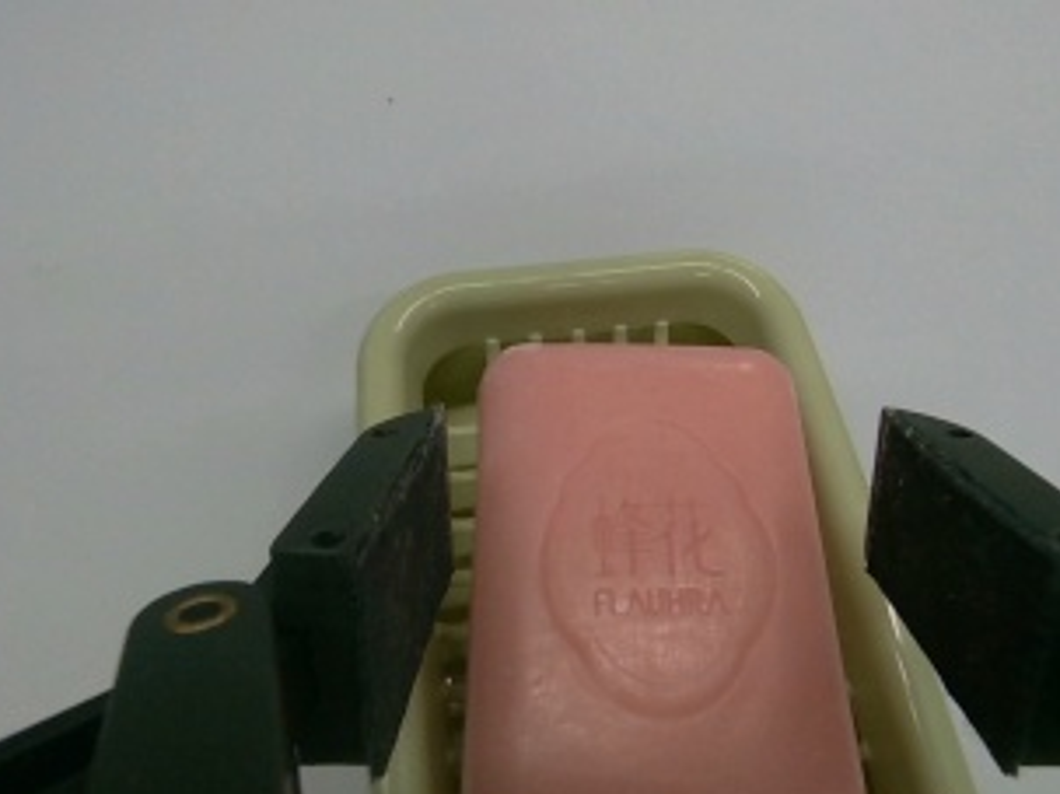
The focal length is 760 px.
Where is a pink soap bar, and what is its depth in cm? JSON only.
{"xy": [659, 725], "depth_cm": 9.5}
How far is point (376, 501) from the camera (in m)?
0.075
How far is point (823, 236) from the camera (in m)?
0.199
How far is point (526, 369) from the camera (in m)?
0.122
